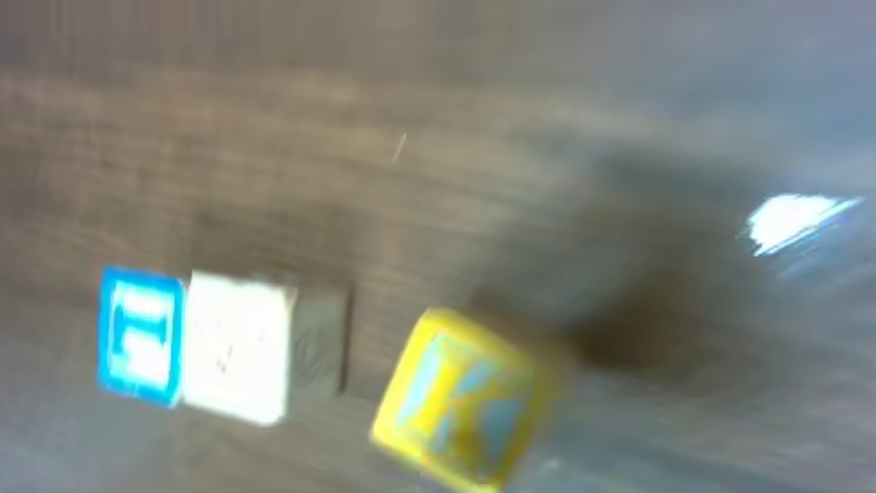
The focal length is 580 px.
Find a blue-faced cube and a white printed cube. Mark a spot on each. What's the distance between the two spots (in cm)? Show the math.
Blue-faced cube: at (141, 333), depth ≈ 14.7 cm
White printed cube: at (251, 347), depth ≈ 13.3 cm
Gap in the image plane ≈ 3.2 cm
Depth gap = 14.7 - 13.3 = 1.4 cm
Distance = √(gap in the image plane² + depth gap²) = √(3.2² + 1.4²) = 3.5 cm
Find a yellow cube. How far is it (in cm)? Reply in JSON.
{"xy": [462, 404], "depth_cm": 11.0}
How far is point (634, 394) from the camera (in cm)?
12.9
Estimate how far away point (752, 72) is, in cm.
11.4
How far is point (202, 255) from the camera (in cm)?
17.6
